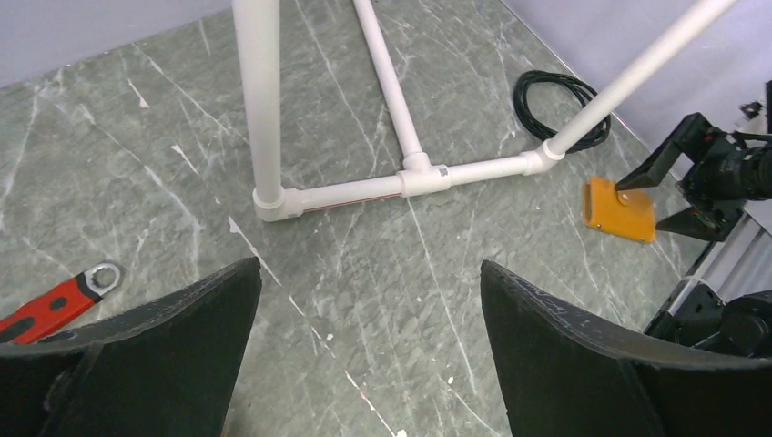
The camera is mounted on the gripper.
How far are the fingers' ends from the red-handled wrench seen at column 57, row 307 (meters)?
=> Distance is 0.372 m.
